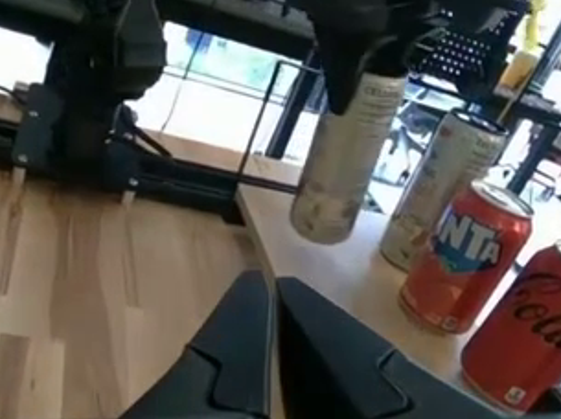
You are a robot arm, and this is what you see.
I'd like the real length of the red canned beverage near (484, 225), please.
A) 13 cm
B) 18 cm
A) 13 cm
The red canned beverage near (484, 225) less wide than 10 cm?
A) No
B) Yes
B) Yes
